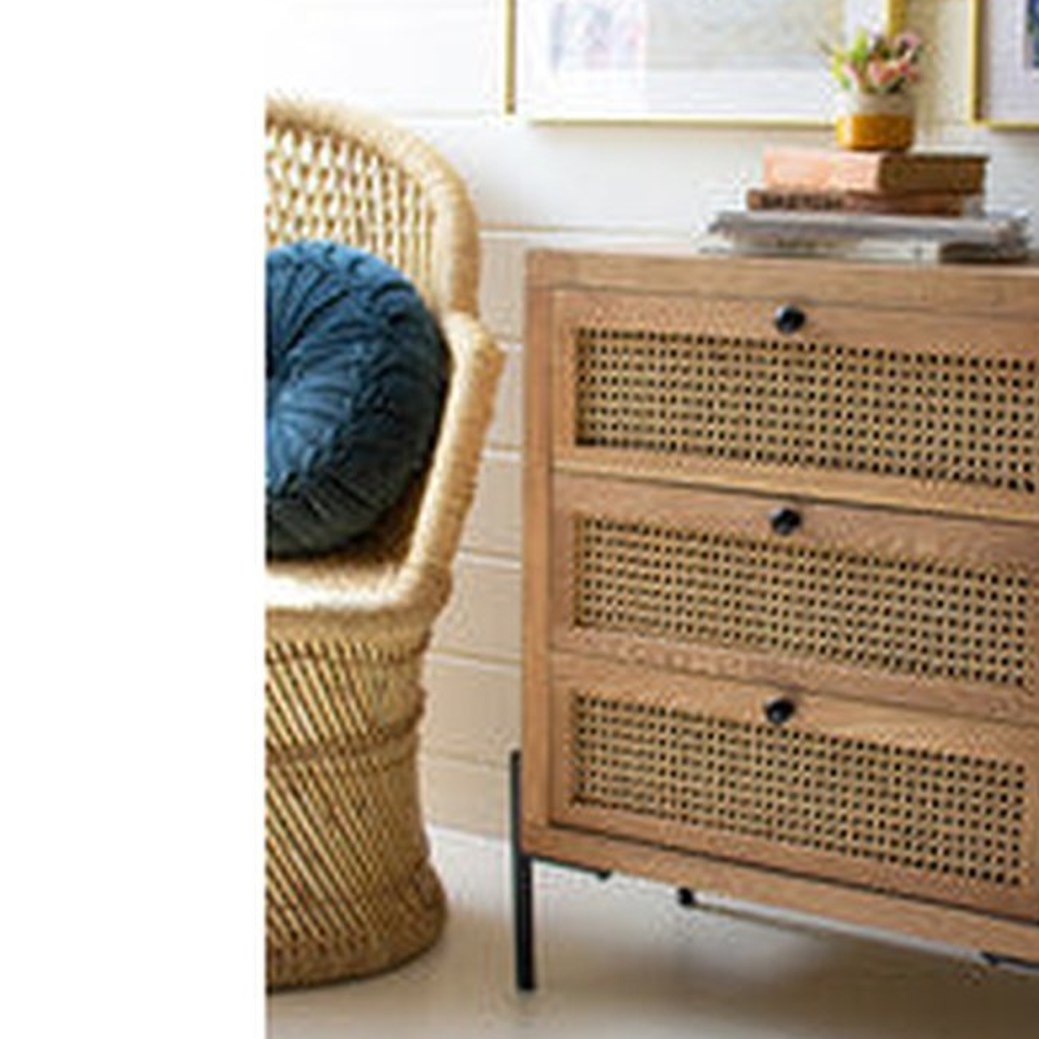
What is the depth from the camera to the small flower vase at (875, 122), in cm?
230.5
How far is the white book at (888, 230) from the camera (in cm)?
218.6
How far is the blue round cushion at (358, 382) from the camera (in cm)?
252.9
